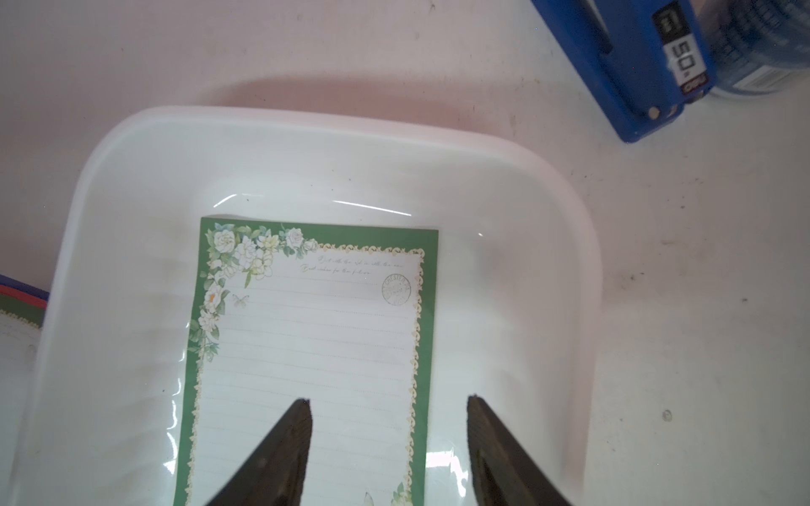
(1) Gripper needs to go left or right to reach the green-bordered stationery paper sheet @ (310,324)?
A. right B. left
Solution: B
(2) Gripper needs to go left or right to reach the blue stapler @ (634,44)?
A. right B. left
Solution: A
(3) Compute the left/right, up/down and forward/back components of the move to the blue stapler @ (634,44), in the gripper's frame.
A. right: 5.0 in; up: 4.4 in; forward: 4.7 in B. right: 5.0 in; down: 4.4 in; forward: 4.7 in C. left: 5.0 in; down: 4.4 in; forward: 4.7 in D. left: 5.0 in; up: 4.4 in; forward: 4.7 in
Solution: A
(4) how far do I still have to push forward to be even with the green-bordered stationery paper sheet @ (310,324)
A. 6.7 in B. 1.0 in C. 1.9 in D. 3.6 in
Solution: D
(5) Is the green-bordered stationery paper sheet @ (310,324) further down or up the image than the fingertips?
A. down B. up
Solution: B
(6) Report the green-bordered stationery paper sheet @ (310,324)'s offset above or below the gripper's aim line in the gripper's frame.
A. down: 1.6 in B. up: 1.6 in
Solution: A
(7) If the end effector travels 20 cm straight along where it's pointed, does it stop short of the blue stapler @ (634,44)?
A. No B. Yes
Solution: A
